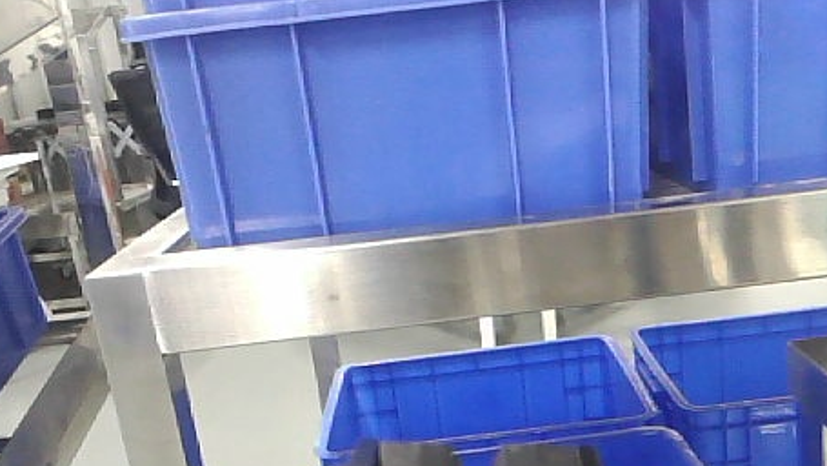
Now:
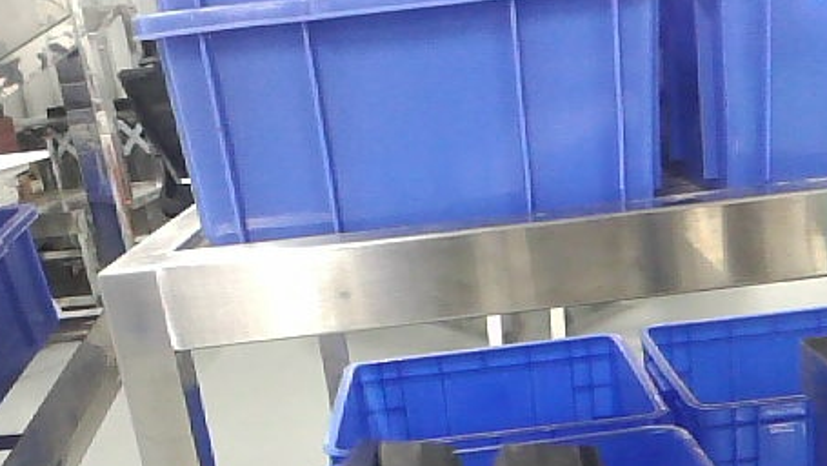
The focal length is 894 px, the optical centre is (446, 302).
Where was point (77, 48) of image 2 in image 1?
[65, 49]
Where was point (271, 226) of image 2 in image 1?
[260, 229]
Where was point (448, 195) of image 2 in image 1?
[437, 197]
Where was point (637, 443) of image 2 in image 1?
[628, 444]
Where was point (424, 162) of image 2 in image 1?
[413, 165]
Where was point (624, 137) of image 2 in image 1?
[613, 139]
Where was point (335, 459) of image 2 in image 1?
[326, 462]
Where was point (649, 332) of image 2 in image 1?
[640, 333]
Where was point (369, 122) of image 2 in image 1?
[358, 124]
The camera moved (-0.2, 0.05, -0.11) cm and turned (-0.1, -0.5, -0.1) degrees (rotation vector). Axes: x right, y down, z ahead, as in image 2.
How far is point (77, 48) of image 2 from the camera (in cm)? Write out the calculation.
Match in image 1: (65, 49)
Lens distortion: small
Corrected for the turn = (65, 49) rotated by (0.1, 0.5, 0.1) degrees = (74, 48)
Shift in x = 74 - 77 = -3 px, too small to triangulate
Depth by eye ~ 113.0 cm
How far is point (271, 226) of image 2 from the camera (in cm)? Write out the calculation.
Match in image 1: (260, 229)
Lens distortion: small
Corrected for the turn = (260, 229) rotated by (0.1, 0.5, 0.1) degrees = (268, 227)
Shift in x = 268 - 271 = -3 px, too small to triangulate
Depth by eye ~ 63.3 cm
